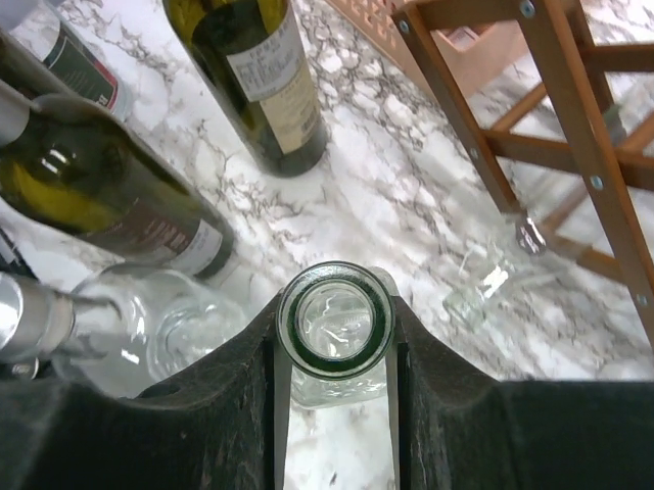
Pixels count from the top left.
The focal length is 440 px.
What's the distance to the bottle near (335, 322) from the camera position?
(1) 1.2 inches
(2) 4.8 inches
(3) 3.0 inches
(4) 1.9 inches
2
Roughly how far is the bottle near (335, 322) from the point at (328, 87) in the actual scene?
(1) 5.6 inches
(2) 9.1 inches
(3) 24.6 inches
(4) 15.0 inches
4
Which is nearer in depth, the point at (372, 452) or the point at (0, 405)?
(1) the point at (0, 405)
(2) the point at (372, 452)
1
